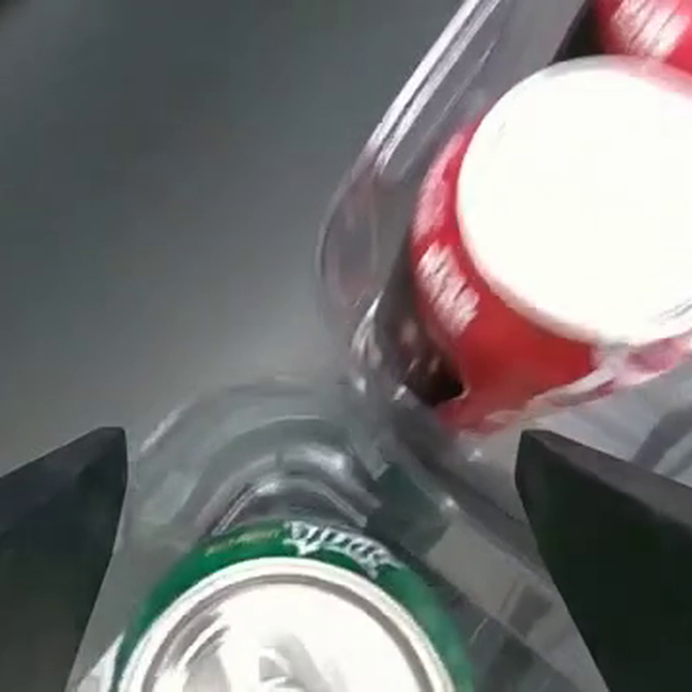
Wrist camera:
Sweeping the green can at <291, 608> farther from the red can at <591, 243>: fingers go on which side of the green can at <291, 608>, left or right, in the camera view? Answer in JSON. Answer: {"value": "right"}
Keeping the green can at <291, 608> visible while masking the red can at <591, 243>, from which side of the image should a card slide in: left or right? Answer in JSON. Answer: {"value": "right"}
